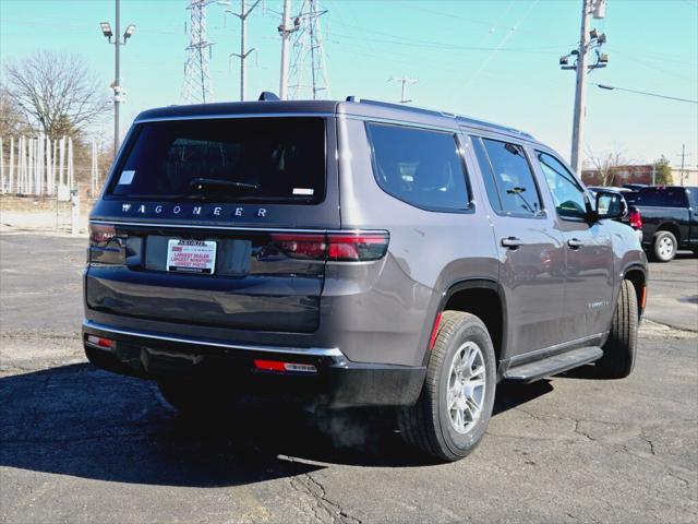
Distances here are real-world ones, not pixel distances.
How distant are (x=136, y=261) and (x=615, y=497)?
2.76 meters

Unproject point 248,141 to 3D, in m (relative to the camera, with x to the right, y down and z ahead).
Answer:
(-0.52, -0.62, 3.96)

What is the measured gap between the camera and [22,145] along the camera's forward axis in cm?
4203

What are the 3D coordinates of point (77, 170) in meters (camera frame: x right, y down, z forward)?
(-17.96, -6.03, 50.97)

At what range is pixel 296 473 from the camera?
4.11 metres

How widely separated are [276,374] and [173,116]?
5.36 ft

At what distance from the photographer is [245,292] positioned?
3.67 meters

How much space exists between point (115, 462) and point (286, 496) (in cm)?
106

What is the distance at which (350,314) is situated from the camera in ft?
11.7

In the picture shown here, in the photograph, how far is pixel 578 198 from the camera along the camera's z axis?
19.5 feet

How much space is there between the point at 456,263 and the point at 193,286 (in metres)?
1.38

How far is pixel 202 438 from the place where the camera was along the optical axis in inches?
183

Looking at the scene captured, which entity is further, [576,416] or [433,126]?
[576,416]

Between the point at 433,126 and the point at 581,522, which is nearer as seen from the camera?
the point at 581,522

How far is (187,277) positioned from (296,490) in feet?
3.94

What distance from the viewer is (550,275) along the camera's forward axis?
16.8ft

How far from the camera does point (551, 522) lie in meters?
3.57

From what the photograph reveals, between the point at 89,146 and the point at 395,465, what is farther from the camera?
the point at 89,146

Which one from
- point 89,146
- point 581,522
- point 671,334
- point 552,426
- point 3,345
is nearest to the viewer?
point 581,522

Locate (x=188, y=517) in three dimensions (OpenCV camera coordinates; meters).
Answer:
(-0.73, 1.17, 3.51)

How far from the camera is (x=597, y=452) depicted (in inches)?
181

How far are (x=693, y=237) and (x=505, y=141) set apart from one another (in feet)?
53.2

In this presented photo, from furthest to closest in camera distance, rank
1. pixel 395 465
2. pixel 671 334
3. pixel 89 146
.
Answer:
1. pixel 89 146
2. pixel 671 334
3. pixel 395 465
